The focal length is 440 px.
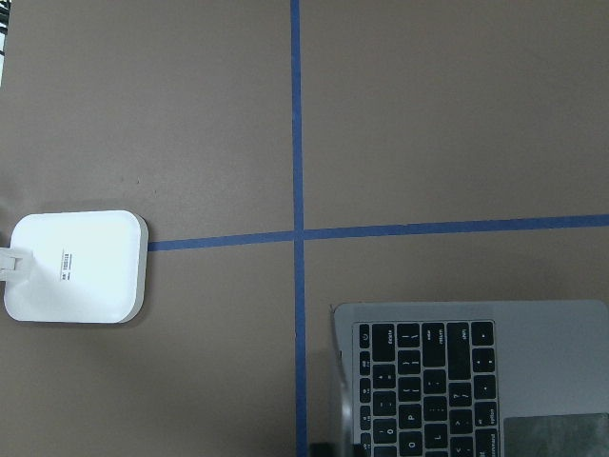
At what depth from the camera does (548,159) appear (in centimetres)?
39.5

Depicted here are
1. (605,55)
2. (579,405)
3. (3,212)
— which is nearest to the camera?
(579,405)

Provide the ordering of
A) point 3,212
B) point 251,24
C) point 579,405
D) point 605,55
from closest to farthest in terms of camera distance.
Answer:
point 579,405
point 605,55
point 251,24
point 3,212

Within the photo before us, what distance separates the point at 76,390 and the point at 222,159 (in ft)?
0.96

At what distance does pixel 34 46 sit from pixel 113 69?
13.5 centimetres

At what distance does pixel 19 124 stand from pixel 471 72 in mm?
540

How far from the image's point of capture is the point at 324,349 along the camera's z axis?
415mm

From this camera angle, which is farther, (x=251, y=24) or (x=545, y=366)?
(x=251, y=24)

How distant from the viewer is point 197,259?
465mm

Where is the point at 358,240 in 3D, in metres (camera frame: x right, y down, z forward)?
(0.052, 0.010, 0.425)

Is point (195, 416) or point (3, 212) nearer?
point (195, 416)

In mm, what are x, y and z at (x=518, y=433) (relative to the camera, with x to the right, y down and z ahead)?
(174, 165, 358)

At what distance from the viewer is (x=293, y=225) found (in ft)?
1.46

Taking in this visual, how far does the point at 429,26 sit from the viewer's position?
445 millimetres

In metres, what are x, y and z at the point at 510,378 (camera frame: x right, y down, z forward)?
(0.171, 0.123, 0.366)

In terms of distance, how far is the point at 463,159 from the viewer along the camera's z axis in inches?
16.29

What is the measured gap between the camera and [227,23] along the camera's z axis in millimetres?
507

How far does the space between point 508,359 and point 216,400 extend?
0.890 ft

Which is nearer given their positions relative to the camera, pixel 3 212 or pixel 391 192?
pixel 391 192

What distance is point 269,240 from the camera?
0.45 meters

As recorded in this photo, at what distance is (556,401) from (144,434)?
38.2 cm

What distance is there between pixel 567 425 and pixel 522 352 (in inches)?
2.48

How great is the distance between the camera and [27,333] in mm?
501
